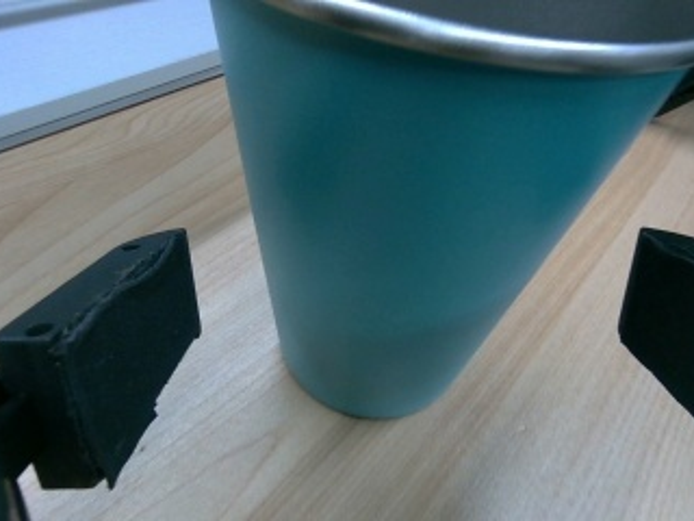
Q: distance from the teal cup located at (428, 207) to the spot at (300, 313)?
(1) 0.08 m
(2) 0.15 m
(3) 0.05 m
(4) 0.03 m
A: (3)
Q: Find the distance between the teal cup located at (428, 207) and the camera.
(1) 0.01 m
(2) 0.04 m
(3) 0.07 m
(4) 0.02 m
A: (3)
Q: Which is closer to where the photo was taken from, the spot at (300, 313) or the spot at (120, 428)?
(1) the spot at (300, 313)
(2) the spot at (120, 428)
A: (2)
